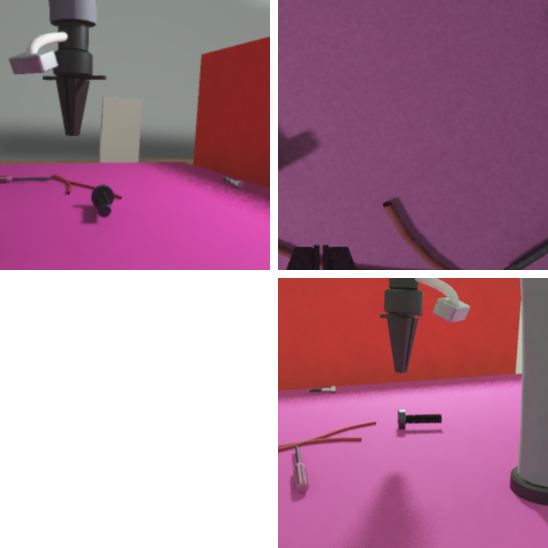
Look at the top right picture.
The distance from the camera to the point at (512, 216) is 27.6 centimeters.
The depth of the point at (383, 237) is 26.0 centimeters.
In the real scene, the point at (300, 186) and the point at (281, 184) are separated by 1.4 centimeters, point to point.
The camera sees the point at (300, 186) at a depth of 22.8 centimeters.
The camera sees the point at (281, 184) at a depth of 22.4 centimeters.
